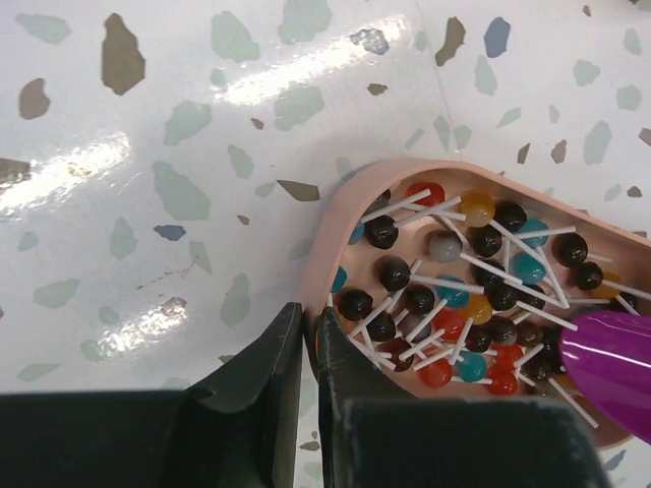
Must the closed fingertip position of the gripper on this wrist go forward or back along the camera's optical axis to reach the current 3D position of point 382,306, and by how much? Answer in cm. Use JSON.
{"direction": "forward", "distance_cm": 2.2}

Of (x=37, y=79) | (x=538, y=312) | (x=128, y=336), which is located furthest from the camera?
(x=538, y=312)

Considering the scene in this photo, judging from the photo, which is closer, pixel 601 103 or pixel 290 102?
pixel 290 102

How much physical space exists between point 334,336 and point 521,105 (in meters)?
0.142

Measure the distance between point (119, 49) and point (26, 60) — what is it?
0.095 ft

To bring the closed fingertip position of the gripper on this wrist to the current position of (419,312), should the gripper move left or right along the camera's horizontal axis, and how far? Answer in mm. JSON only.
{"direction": "right", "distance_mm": 46}

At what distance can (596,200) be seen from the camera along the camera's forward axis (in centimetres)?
20.4

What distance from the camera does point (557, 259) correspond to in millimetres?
189

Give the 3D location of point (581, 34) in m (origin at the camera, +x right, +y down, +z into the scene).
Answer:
(0.112, -0.096, 0.177)

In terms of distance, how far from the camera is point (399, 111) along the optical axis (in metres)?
0.166

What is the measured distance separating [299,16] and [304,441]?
0.191m

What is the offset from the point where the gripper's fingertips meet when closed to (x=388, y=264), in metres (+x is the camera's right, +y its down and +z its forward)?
(0.032, -0.017, 0.020)

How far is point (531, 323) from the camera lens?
196 millimetres

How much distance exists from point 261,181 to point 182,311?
6.4 centimetres

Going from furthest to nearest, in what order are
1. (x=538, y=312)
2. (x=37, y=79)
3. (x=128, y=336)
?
1. (x=538, y=312)
2. (x=128, y=336)
3. (x=37, y=79)

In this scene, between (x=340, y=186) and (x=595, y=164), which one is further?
(x=595, y=164)

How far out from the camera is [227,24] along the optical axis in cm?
14.1

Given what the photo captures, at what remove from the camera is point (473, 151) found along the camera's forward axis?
7.05 inches

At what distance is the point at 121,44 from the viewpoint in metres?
0.135

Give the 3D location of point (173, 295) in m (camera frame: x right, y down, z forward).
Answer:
(-0.065, 0.020, 0.162)

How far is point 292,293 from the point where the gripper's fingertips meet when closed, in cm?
2.9

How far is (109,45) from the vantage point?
0.440 ft

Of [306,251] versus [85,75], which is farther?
[306,251]

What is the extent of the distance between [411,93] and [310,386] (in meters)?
0.141

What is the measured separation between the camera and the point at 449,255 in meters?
0.169

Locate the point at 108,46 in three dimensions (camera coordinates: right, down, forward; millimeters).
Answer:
(-77, -69, 134)

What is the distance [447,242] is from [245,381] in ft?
0.372
